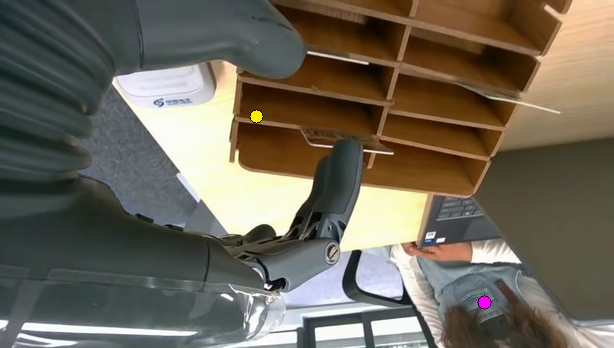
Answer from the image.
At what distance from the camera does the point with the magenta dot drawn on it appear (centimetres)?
79.7
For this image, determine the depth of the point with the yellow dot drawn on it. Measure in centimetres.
21.2
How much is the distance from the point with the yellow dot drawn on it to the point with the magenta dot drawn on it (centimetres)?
84.7
